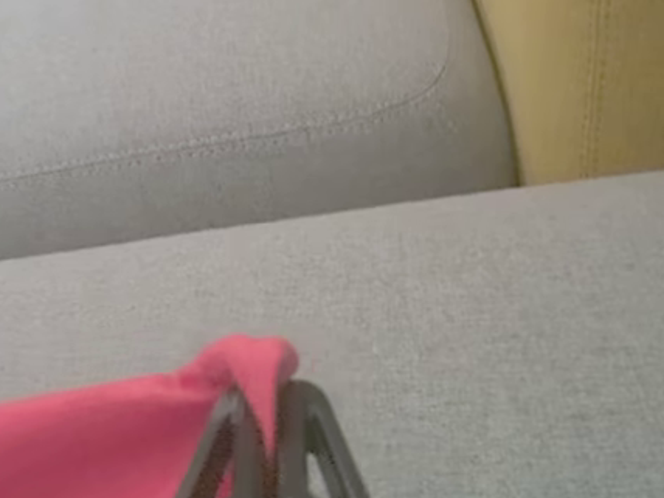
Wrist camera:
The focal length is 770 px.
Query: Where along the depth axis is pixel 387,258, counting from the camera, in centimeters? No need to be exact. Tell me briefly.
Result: Measured from the camera, pixel 387,258 is 30 cm away.
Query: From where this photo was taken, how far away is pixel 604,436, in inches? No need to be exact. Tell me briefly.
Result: The distance from the camera to pixel 604,436 is 8 in.
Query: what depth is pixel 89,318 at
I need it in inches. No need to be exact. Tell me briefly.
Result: Pixel 89,318 has a depth from the camera of 11 in.
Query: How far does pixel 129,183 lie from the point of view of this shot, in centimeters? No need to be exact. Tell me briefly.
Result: Measured from the camera, pixel 129,183 is 49 cm away.
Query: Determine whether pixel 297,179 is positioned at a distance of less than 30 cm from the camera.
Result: No
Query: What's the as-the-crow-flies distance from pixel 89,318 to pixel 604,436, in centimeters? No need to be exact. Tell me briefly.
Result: Taking depth into account, pixel 89,318 and pixel 604,436 are 19 cm apart.
